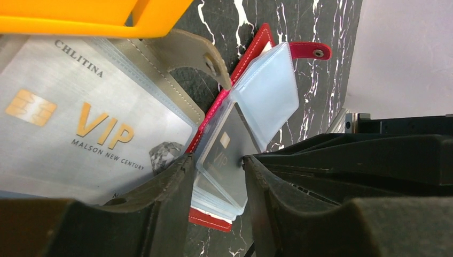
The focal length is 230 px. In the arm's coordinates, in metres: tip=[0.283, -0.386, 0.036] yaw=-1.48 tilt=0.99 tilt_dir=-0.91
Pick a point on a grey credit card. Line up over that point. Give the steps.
Grey credit card: at (221, 156)
Going straight down, the gripper lands at: (210, 154)
Offset right in the image ≈ 0.012 m
Offset up in the image ≈ -0.006 m
Image right, in the arm's axes = (cos(yaw), sin(yaw)) = (cos(-1.48), sin(-1.48)) = (0.091, -0.996)
Image up, in the arm's axes = (-sin(yaw), cos(yaw)) = (0.996, 0.091)
Move = offset right × image right + offset up × image up = 0.012 × (0.091, -0.996) + (-0.006) × (0.996, 0.091) = (-0.005, -0.012) m
Target = tip + move = (0.283, -0.386) + (-0.005, -0.012) = (0.278, -0.398) m
Distance to move = √((-0.005)² + (-0.012)²) = 0.013 m
Lined up before moving (within 0.02 m)? 0.013 < 0.02, so yes
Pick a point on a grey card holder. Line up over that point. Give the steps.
Grey card holder: at (181, 53)
Going straight down, the gripper lands at: (210, 154)
Offset right in the image ≈ -0.027 m
Offset up in the image ≈ 0.067 m
Image right, in the arm's axes = (cos(yaw), sin(yaw)) = (cos(-1.48), sin(-1.48)) = (0.091, -0.996)
Image up, in the arm's axes = (-sin(yaw), cos(yaw)) = (0.996, 0.091)
Move = offset right × image right + offset up × image up = -0.027 × (0.091, -0.996) + 0.067 × (0.996, 0.091) = (0.064, 0.033) m
Target = tip + move = (0.283, -0.386) + (0.064, 0.033) = (0.347, -0.353) m
Distance to move = √(0.064² + 0.033²) = 0.072 m
Lined up before moving (within 0.02 m)? 0.072 ≥ 0.02, so no
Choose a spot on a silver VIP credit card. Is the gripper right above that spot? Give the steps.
Silver VIP credit card: at (80, 123)
Going straight down, the gripper lands at: (210, 154)
Offset right in the image ≈ -0.071 m
Offset up in the image ≈ 0.045 m
Image right, in the arm's axes = (cos(yaw), sin(yaw)) = (cos(-1.48), sin(-1.48)) = (0.091, -0.996)
Image up, in the arm's axes = (-sin(yaw), cos(yaw)) = (0.996, 0.091)
Move = offset right × image right + offset up × image up = -0.071 × (0.091, -0.996) + 0.045 × (0.996, 0.091) = (0.038, 0.075) m
Target = tip + move = (0.283, -0.386) + (0.038, 0.075) = (0.321, -0.311) m
Distance to move = √(0.038² + 0.075²) = 0.084 m
Lined up (within 0.02 m)? 0.084 ≥ 0.02, so no
